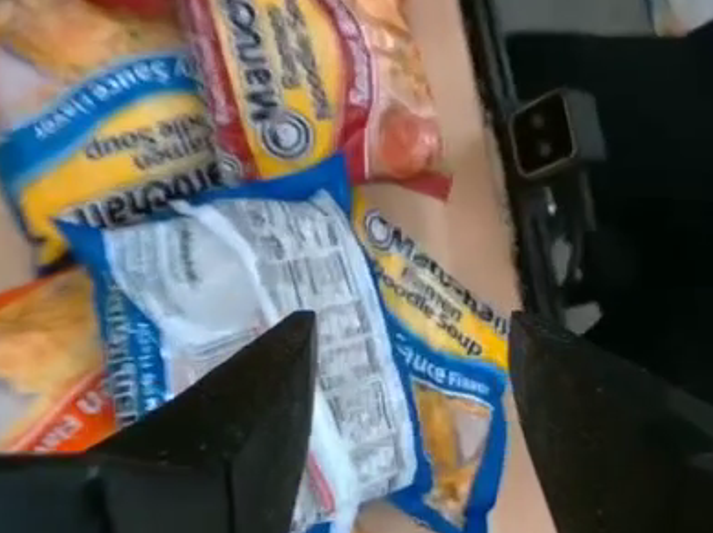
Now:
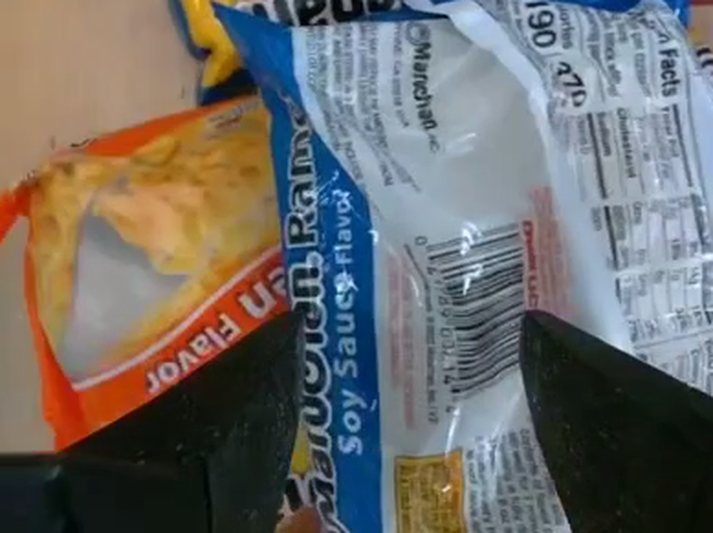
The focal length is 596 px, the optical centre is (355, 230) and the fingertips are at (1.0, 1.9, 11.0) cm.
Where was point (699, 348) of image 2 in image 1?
[368, 388]
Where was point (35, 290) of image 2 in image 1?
out of view
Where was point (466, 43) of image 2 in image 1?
[209, 231]
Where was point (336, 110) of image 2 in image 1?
[133, 277]
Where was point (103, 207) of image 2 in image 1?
out of view
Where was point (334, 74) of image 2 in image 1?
[131, 255]
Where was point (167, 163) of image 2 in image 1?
[19, 320]
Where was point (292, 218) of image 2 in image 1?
[110, 344]
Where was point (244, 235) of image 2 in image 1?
[77, 361]
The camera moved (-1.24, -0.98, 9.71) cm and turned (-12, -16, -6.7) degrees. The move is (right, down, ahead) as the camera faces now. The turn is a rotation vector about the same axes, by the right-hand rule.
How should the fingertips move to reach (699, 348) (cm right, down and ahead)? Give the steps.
Same point in image 1: (368, 388)
Lens distortion: small
Corrected for the turn = (368, 388) rotated by (12, 16, 6.7) degrees = (525, 273)
Disparity in x = 525 - 699 = -174 px
Pixels from centre = 525 - 355 = 170 px
Depth = (focal length × move right - pixels from centre × move ahead) / disparity = (596 × (-1.24) - 170 × 9.71) / (-174) = (-739.04 - 1650.7) / (-174) = -2389.74 / (-174) = 13.7 cm
Right of the camera = (x - centre x) × depth / focal length = (699 - 355) × 13.7 / 596 = 7.9 cm
Down from the camera = (y - centre y) × depth / focal length = (348 - 230) × 13.7 / 596 = 2.7 cm
From the fingertips = (right, down, depth) - fingertips = (7.9, 2.7, 13.7) - (1.0, 1.9, 11.0) = (6.9, 0.8, 2.7) cm
Would the fingertips close on that exact spot? no
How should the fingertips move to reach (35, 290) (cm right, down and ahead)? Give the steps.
Same point in image 1: out of view, so can't triangulate
Estimated depth ≈ 14.2 cm
Right of the camera = (x - centre x) × depth / focal length = (35 - 355) × 14.2 / 596 = -7.6 cm
Down from the camera = (y - centre y) × depth / focal length = (290 - 230) × 14.2 / 596 = 1.4 cm
From the fingertips = (right, down, depth) - fingertips = (-7.6, 1.4, 14.2) - (1.0, 1.9, 11.0) = (-8.6, -0.5, 3.2) cm
Would the fingertips close on that exact spot? no
